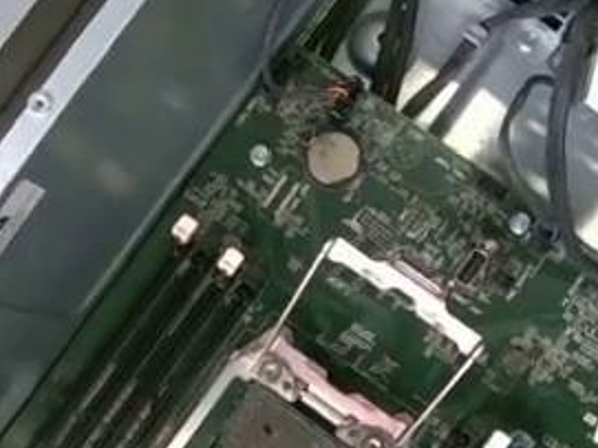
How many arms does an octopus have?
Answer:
An octopus has eight arms.
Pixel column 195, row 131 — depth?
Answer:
31.7 centimeters
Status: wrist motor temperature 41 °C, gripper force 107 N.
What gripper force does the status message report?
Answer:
The reported gripper force is 107 N.
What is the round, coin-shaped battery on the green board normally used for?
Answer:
It keeps the computer's clock and basic settings powered when the machine is switched off.
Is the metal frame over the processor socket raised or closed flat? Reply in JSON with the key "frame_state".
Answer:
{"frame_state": "raised"}
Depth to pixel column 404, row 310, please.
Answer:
32.5 centimeters
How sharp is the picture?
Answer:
Rather soft and slightly blurry.
